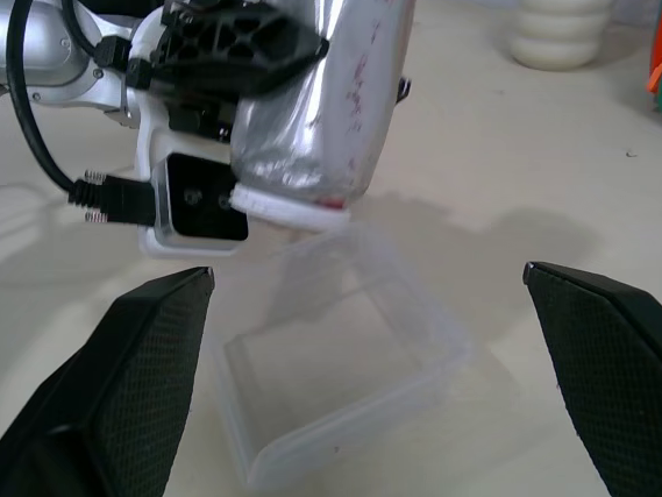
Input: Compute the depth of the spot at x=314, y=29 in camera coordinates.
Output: 13.7 centimeters or so.
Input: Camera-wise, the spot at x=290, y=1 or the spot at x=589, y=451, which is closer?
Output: That would be the spot at x=589, y=451.
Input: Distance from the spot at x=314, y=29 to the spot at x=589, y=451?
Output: Estimated: 12.7 centimeters.
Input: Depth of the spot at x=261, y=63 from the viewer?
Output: Around 14.3 centimeters.
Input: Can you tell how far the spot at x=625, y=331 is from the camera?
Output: Estimated at 6.9 centimeters.
